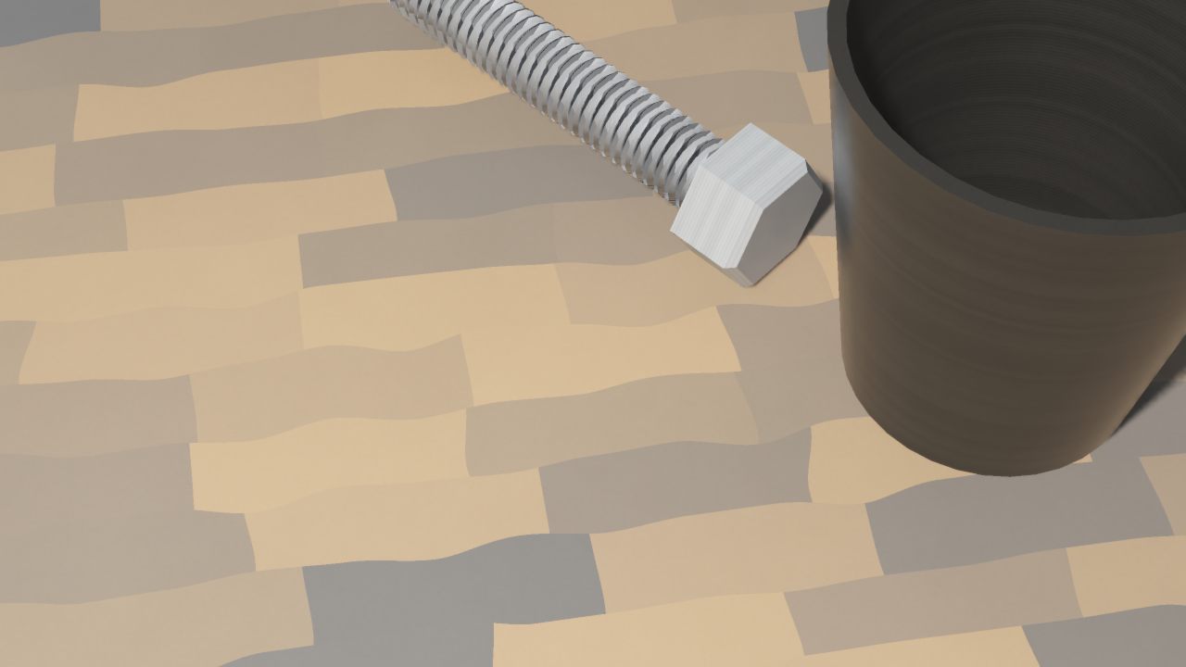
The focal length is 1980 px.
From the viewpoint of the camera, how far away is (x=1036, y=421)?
0.332 meters

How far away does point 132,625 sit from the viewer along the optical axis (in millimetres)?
331

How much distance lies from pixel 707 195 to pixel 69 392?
121 mm

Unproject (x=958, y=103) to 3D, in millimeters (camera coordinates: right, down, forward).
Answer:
(65, -41, 354)

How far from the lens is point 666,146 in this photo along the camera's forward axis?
1.219ft

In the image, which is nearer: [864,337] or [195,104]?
[864,337]

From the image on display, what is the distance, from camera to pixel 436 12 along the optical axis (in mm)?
398

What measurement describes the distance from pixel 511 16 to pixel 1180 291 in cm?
14.9

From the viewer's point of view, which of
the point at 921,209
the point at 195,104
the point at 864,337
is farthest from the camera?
the point at 195,104

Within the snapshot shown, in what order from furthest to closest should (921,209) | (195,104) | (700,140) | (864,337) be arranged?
(195,104) → (700,140) → (864,337) → (921,209)

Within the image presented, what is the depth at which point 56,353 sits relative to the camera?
1.195 feet

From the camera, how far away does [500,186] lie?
390 mm

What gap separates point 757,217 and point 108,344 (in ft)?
0.398

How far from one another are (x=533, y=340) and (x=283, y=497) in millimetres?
55

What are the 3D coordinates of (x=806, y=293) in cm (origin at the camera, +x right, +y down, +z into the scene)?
(4.0, -0.8, 37.5)

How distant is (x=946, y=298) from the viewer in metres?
0.307

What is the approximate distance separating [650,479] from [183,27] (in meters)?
0.147

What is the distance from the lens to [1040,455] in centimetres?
34.4

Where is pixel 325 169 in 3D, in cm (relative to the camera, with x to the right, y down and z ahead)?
(-5.3, -3.3, 39.2)

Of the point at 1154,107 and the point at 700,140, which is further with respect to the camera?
the point at 700,140

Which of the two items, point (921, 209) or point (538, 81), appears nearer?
point (921, 209)

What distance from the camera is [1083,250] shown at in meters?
0.284

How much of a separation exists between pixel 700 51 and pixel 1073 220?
0.479 ft
